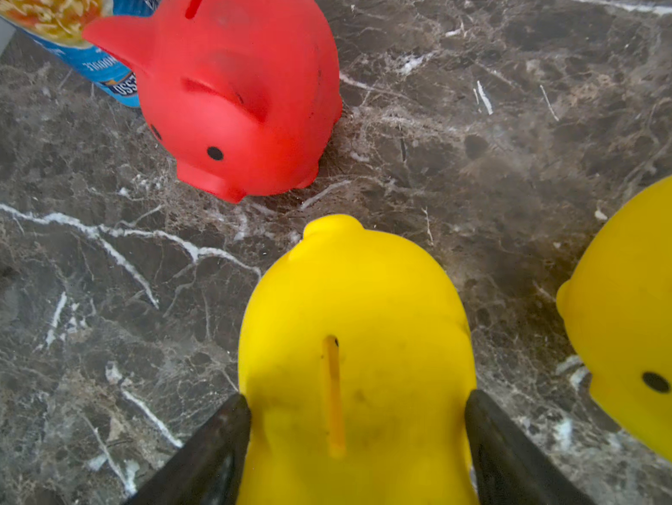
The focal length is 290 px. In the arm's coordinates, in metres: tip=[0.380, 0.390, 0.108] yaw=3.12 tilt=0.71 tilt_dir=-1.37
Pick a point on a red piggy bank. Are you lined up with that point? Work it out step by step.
Red piggy bank: at (231, 58)
Where the gripper would land, going straight down: (358, 410)
Offset right in the image ≈ -0.050 m
Offset up in the image ≈ 0.123 m
Image right, in the arm's axes = (cos(yaw), sin(yaw)) = (cos(3.12), sin(3.12)) = (-1.000, 0.022)
Image up, in the arm's axes = (-sin(yaw), cos(yaw)) = (-0.022, -1.000)
Move = offset right * image right + offset up * image up = -0.050 * (-1.000, 0.022) + 0.123 * (-0.022, -1.000) = (0.047, -0.124) m
New position = tip + move = (0.380, 0.390) + (0.047, -0.124) = (0.427, 0.266) m
Distance to move = sqrt(0.047^2 + (-0.124)^2) = 0.133 m
Lined up (within 0.02 m)? 0.133 >= 0.02, so no
